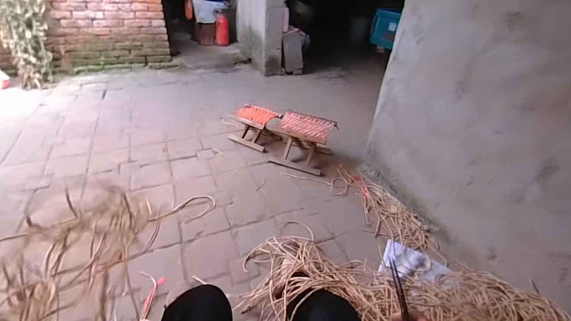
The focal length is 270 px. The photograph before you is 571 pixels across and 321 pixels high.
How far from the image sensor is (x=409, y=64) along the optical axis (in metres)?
1.219

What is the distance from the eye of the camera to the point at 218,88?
9.014 ft

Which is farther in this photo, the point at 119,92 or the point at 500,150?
the point at 119,92

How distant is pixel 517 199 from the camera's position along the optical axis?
3.214 ft

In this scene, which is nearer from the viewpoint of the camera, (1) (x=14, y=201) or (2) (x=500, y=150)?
(2) (x=500, y=150)

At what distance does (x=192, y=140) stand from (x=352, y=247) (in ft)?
3.976

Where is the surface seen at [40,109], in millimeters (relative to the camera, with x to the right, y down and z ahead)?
(-1844, -383, 2049)

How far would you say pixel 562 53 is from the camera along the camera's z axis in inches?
28.22

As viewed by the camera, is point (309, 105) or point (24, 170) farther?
point (309, 105)

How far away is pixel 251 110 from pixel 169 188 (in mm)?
727

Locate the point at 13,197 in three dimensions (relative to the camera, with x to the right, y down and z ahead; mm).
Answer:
(-1252, 171, 1256)

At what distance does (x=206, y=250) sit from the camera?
111.3 cm

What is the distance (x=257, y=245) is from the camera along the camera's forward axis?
1.142 m

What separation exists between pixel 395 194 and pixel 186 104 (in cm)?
183.6

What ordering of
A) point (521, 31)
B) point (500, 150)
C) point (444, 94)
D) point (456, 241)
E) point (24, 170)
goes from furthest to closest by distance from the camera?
1. point (24, 170)
2. point (456, 241)
3. point (444, 94)
4. point (500, 150)
5. point (521, 31)

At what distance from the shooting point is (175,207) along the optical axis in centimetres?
128.0

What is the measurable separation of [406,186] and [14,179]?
6.526 ft

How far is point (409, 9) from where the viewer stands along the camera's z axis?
1.149m

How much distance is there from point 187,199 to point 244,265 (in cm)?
48.0

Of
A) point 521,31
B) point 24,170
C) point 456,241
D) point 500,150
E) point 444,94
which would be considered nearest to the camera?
point 521,31

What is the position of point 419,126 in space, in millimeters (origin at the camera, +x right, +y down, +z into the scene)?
(621, -158, 1265)

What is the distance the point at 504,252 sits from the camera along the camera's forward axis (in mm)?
1085

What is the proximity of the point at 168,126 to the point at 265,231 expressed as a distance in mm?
1219
